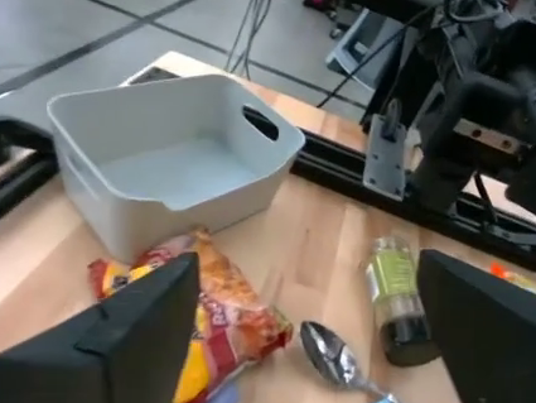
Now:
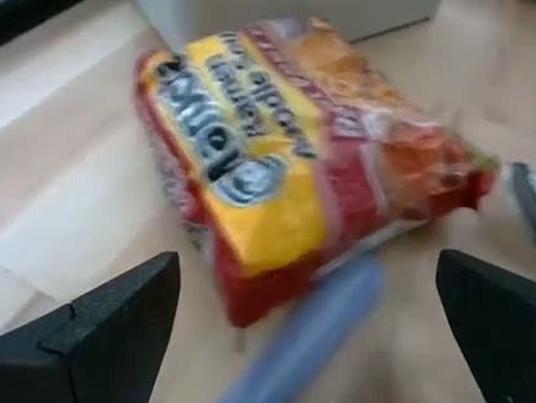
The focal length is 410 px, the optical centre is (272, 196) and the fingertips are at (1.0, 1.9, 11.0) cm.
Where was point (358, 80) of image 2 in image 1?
[223, 275]
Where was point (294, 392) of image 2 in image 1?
out of view
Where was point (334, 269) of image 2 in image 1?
[214, 394]
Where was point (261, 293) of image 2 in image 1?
out of view
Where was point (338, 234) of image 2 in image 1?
[215, 377]
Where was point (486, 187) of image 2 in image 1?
[288, 338]
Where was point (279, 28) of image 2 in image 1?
[177, 244]
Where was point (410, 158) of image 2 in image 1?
[249, 330]
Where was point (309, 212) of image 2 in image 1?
[201, 369]
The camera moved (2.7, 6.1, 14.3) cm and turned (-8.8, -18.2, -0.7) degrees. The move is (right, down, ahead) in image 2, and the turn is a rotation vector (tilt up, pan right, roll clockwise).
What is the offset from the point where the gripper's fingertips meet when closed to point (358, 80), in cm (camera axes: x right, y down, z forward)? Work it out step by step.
Match in image 1: (223, 275)
Lens distortion: small
Corrected for the turn = (223, 275) rotated by (8.8, 18.2, 0.7) degrees = (354, 211)
Disparity in y = 211 - 80 = 131 px
Pixels from centre = 211 - 196 = 15 px
Depth = (focal length * move down - pixels from centre * move ahead) / disparity = (410 * 6.1 - 15 * 14.3) / 131 = (2501 - 214.5) / 131 = 2286.5 / 131 = 17.5 cm
Right of the camera = (x - centre x) * depth / focal length = (358 - 272) * 17.5 / 410 = 3.7 cm
Down from the camera = (y - centre y) * depth / focal length = (80 - 196) * 17.5 / 410 = -5.0 cm
Offset = (right, down, depth) - fingertips = (3.7, -5.0, 17.5) - (1.0, 1.9, 11.0) = (2.7, -6.9, 6.5) cm
Between the fingers? no
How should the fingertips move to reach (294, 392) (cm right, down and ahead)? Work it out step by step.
Match in image 1: out of view, so can't triangulate
Estimated depth ≈ 11.5 cm
Right of the camera = (x - centre x) * depth / focal length = (294 - 272) * 11.5 / 410 = 0.6 cm
Down from the camera = (y - centre y) * depth / focal length = (392 - 196) * 11.5 / 410 = 5.5 cm
Offset = (right, down, depth) - fingertips = (0.6, 5.5, 11.5) - (1.0, 1.9, 11.0) = (-0.4, 3.6, 0.5) cm
Between the fingers? no
